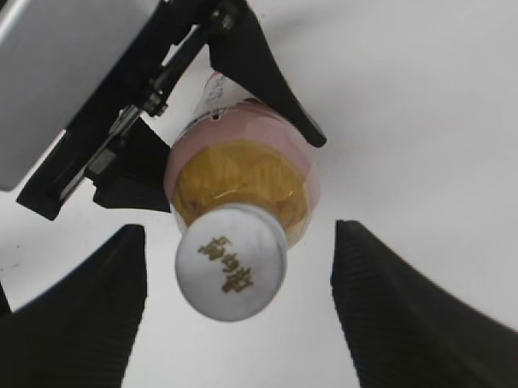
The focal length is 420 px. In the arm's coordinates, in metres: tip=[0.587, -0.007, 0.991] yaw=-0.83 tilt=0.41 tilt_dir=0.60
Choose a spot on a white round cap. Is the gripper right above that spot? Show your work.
White round cap: pixel (232, 251)
Where the gripper would land: (242, 255)
Offset right in the picture ≈ -0.003 m
Offset up in the picture ≈ 0.003 m
Picture right, in the arm's axes = (cos(yaw), sin(yaw)) = (cos(-0.83), sin(-0.83)) = (0.675, -0.738)
Picture up, in the arm's axes = (-sin(yaw), cos(yaw)) = (0.738, 0.675)
Move = offset right * picture right + offset up * picture up = -0.003 * (0.675, -0.738) + 0.003 * (0.738, 0.675) = (0.000, 0.004) m
Target = tip + move = (0.587, -0.007) + (0.000, 0.004) = (0.587, -0.003) m
Length of the move = sqrt(0.000^2 + 0.004^2) = 0.004 m
Lined up (within 0.02 m)? 0.004 < 0.02, so yes
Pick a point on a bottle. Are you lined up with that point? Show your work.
Bottle: pixel (241, 178)
Where the gripper would land: (242, 255)
Offset right in the picture ≈ 0.002 m
Offset up in the picture ≈ 0.021 m
Picture right, in the arm's axes = (cos(yaw), sin(yaw)) = (cos(-0.83), sin(-0.83)) = (0.675, -0.738)
Picture up, in the arm's axes = (-sin(yaw), cos(yaw)) = (0.738, 0.675)
Move = offset right * picture right + offset up * picture up = 0.002 * (0.675, -0.738) + 0.021 * (0.738, 0.675) = (0.017, 0.013) m
Target = tip + move = (0.587, -0.007) + (0.017, 0.013) = (0.604, 0.006) m
Length of the move = sqrt(0.017^2 + 0.013^2) = 0.021 m
Lined up (within 0.02 m)? 0.021 >= 0.02, so no
